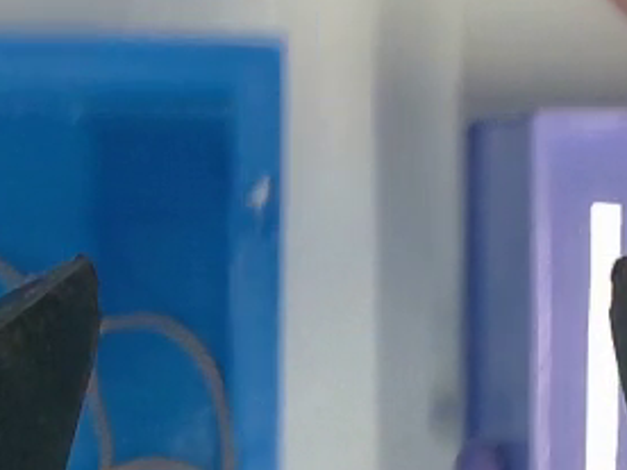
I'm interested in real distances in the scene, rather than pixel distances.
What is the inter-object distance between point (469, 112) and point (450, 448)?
119 millimetres

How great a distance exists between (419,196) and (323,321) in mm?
54

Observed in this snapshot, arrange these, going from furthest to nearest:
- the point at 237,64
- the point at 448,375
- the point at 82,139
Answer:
the point at 448,375
the point at 82,139
the point at 237,64

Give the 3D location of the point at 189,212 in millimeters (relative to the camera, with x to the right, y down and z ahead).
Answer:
(-41, -8, 298)

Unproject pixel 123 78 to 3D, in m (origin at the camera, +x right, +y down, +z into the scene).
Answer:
(-0.040, -0.033, 0.187)

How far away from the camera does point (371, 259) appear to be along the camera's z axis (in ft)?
1.012

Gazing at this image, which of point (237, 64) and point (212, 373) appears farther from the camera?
point (212, 373)

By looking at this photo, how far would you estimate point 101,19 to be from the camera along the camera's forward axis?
0.293 m

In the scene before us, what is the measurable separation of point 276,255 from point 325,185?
113mm

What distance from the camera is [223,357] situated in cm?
30.4

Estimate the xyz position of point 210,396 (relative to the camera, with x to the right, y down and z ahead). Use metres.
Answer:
(-0.034, 0.054, 0.306)

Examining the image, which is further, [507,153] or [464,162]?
[464,162]

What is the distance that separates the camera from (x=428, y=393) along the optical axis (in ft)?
1.034

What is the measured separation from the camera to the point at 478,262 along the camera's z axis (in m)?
0.302

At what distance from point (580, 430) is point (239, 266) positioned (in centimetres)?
17.9

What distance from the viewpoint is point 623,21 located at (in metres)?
0.307

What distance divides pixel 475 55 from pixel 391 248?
0.241ft

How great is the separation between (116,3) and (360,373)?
150 mm

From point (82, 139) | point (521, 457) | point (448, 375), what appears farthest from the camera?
point (448, 375)

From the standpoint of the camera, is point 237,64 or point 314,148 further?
point 314,148

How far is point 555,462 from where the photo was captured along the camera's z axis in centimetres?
31.8

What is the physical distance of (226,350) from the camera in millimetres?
304

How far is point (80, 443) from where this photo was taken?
0.304 m
